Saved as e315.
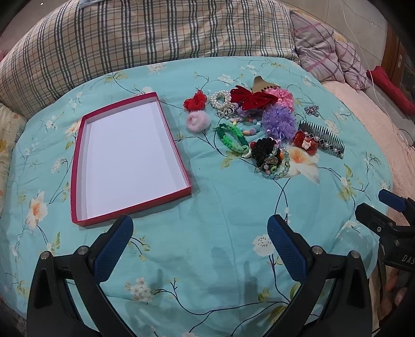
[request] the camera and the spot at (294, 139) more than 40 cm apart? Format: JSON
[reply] {"estimate": false}
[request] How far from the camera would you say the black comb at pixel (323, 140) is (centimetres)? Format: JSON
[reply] {"estimate_cm": 25.0}
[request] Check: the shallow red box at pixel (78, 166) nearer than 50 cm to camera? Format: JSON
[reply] {"estimate": true}
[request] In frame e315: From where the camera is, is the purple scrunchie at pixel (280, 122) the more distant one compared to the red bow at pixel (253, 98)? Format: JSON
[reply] {"estimate": false}
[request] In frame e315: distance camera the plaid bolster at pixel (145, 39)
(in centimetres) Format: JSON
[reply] {"estimate_cm": 37.0}
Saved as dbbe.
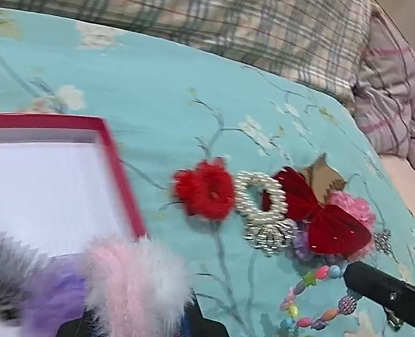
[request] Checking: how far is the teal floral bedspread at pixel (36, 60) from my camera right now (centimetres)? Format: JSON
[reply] {"estimate_cm": 26.9}
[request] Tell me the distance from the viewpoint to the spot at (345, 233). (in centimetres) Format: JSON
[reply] {"estimate_cm": 28.8}
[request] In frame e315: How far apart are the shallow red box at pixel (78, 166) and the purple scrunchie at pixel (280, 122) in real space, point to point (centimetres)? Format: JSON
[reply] {"estimate_cm": 41.0}
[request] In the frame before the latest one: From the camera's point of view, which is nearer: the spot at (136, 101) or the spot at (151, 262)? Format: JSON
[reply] {"estimate": "spot at (151, 262)"}
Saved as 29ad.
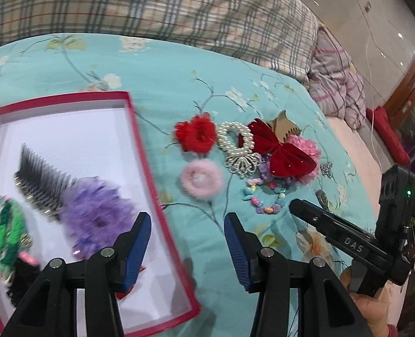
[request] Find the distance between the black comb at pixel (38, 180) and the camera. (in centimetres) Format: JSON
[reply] {"estimate_cm": 12.4}
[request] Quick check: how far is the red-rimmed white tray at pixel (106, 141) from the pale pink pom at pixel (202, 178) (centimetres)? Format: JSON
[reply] {"estimate_cm": 12.7}
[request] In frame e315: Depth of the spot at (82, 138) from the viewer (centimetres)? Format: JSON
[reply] {"estimate_cm": 30.4}
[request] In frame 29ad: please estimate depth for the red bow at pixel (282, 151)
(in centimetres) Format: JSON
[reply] {"estimate_cm": 25.8}
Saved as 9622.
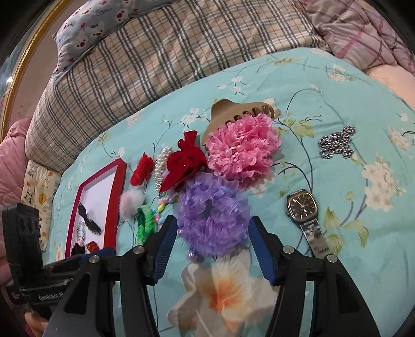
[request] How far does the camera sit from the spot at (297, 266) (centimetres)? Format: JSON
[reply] {"estimate_cm": 6.0}
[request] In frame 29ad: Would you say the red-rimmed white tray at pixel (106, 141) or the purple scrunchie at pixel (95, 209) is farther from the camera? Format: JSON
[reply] {"estimate": "red-rimmed white tray"}
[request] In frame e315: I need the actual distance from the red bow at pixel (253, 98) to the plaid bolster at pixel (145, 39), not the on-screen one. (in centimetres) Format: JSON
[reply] {"estimate_cm": 40.6}
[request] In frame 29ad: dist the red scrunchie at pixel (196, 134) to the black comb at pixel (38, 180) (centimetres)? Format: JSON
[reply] {"estimate_cm": 19.7}
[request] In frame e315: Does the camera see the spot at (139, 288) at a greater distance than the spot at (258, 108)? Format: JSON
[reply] {"estimate": false}
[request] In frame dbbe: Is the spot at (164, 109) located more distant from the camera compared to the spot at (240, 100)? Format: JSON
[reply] {"estimate": false}
